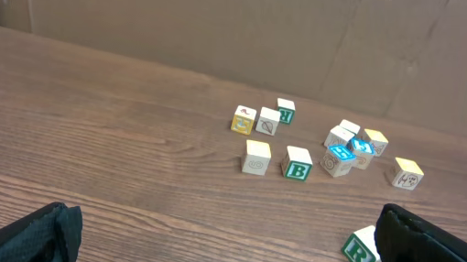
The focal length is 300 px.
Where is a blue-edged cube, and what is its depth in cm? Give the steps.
Location: (339, 158)
Edges: (327, 171), (348, 149)
Size in pixels = √((348 − 327)² + (171 − 149)²) = 30 px
Real size ≈ 4.2 cm
Distance from the camera = focal length × real size / size in pixels = 300 × 4.2 / 30 = 42.0 cm
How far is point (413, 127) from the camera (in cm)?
62.3
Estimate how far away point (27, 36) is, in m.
0.611
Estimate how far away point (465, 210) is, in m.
0.415
